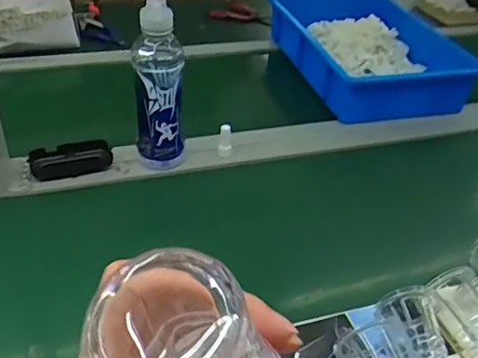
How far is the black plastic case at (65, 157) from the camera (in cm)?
77.1
